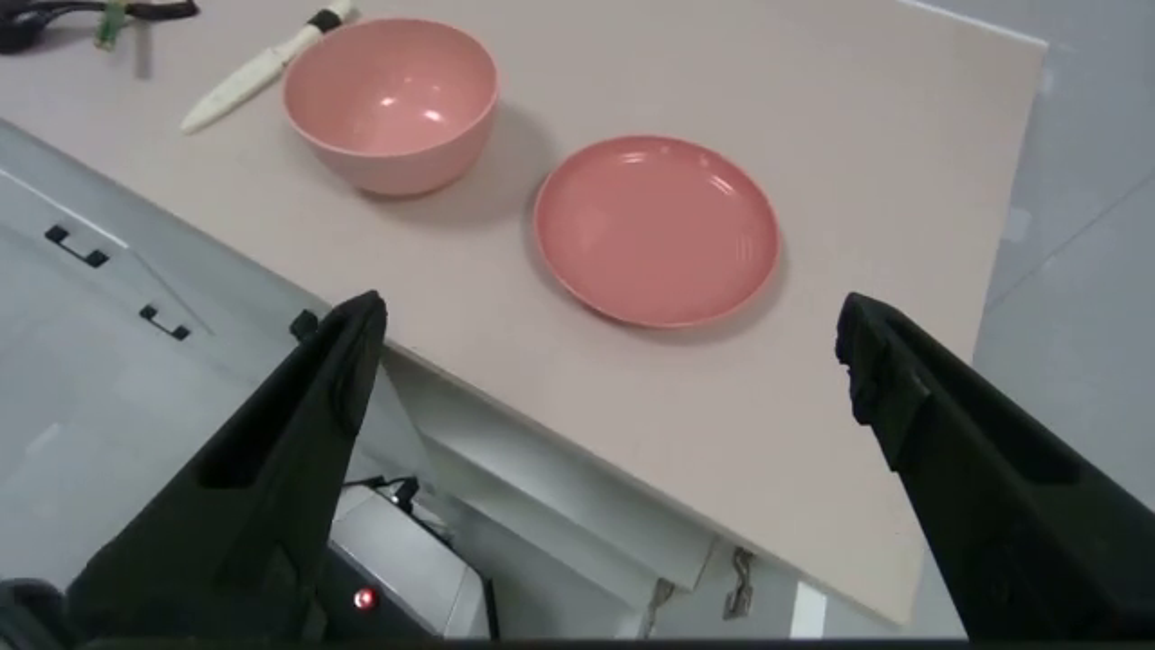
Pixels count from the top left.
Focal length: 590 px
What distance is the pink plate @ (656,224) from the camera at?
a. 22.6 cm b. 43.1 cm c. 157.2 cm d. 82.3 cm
b.
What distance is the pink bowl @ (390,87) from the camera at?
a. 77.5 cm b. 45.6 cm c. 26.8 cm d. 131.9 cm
b.
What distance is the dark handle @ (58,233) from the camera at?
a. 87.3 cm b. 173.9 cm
a.
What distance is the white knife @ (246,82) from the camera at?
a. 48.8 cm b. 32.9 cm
a.
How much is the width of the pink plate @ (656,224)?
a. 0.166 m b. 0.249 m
a.
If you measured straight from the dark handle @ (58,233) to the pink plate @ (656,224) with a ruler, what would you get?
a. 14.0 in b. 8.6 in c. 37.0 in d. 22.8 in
c.
